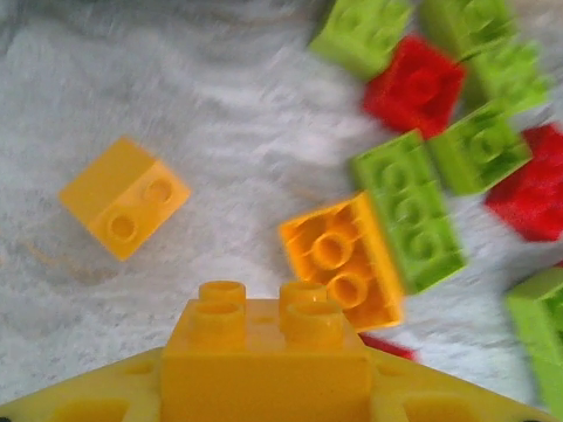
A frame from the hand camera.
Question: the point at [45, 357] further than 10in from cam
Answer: no

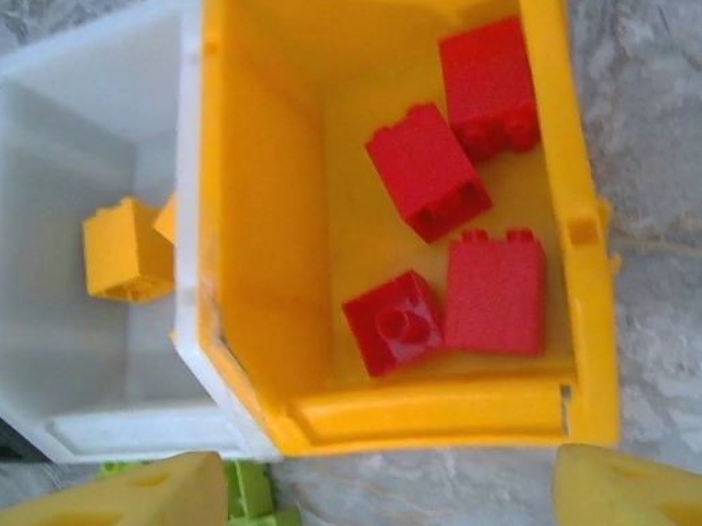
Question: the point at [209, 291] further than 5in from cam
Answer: yes

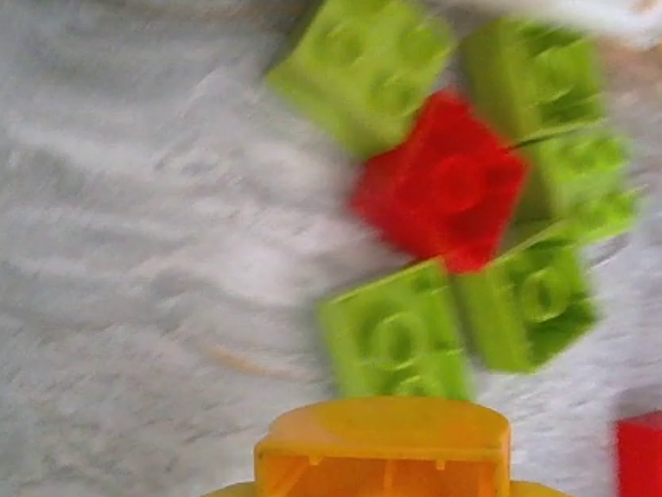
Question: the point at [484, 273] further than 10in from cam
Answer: no

